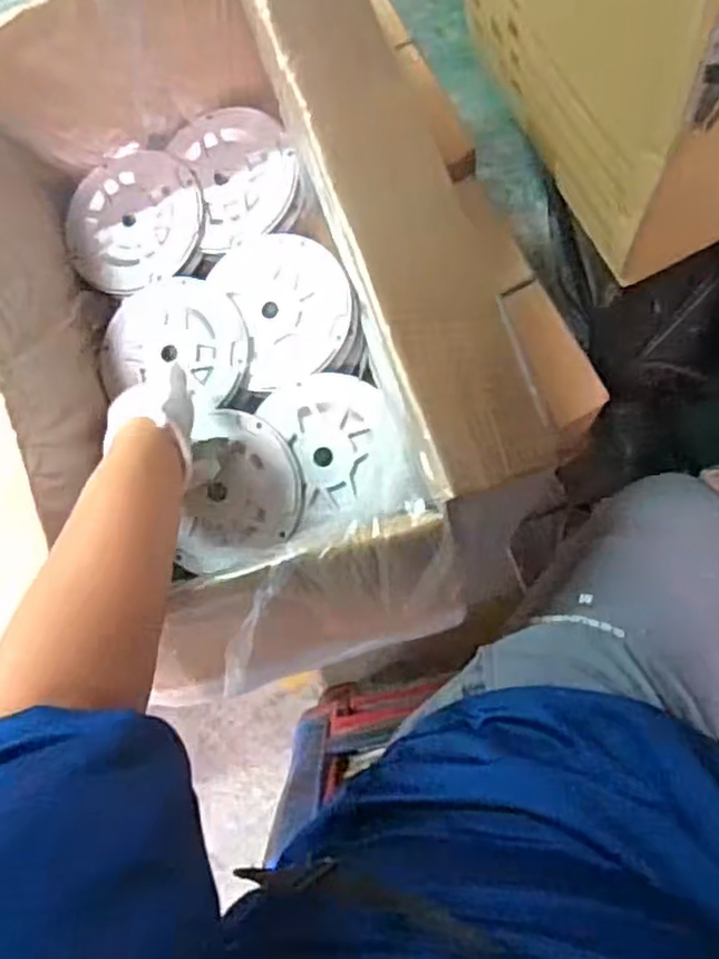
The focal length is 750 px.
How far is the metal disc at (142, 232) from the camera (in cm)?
70.8
